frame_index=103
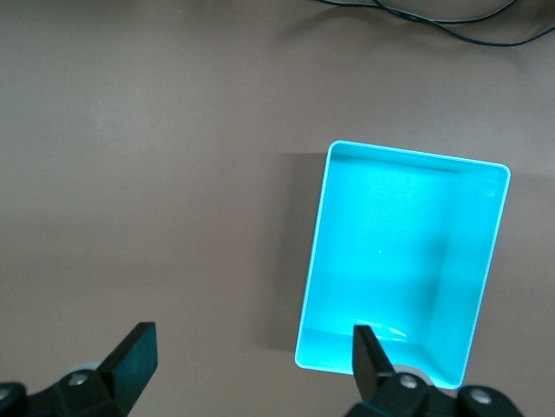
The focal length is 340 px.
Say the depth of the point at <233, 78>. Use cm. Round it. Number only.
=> 53
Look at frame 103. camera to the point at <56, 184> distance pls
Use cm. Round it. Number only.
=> 56
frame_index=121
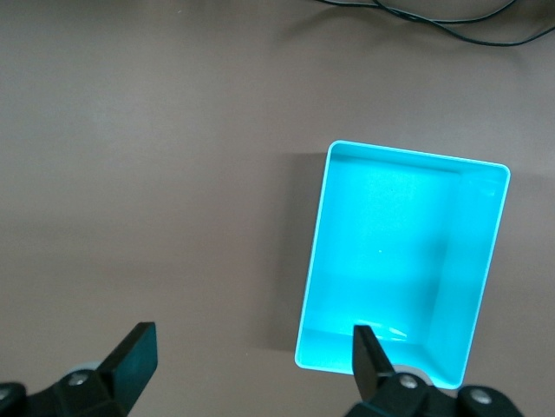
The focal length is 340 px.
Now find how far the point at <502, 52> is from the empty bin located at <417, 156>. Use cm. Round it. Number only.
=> 24
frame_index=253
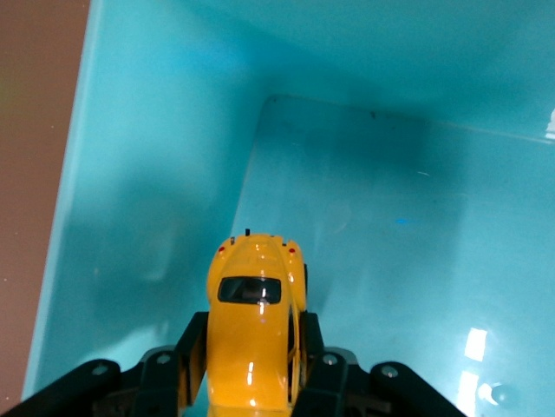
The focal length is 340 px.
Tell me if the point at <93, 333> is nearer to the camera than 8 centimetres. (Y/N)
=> N
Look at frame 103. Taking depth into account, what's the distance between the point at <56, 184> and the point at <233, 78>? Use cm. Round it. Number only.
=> 34
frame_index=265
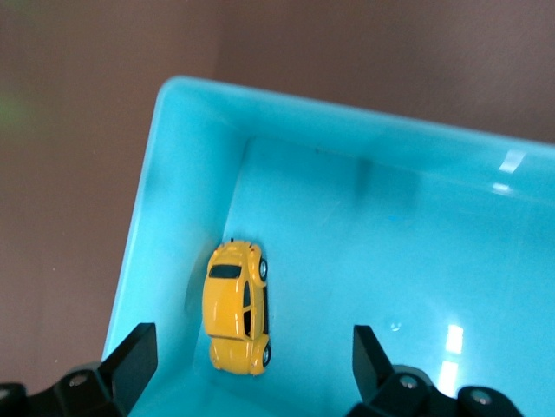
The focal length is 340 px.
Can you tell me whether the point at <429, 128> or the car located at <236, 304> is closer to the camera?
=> point at <429, 128>
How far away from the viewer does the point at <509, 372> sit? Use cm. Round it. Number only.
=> 22
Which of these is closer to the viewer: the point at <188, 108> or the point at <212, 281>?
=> point at <188, 108>
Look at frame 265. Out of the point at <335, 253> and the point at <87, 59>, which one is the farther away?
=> point at <87, 59>
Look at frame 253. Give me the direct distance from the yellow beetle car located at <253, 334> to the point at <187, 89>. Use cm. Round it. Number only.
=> 11
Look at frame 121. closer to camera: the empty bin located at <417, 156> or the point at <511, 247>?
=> empty bin located at <417, 156>
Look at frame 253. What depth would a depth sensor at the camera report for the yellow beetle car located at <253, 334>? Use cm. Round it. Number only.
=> 13
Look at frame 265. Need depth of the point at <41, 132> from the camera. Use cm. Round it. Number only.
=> 37
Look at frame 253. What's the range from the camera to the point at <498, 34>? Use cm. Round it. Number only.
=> 12
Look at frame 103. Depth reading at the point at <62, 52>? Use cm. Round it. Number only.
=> 53
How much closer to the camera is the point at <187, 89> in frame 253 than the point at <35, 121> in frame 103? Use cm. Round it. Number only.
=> 40
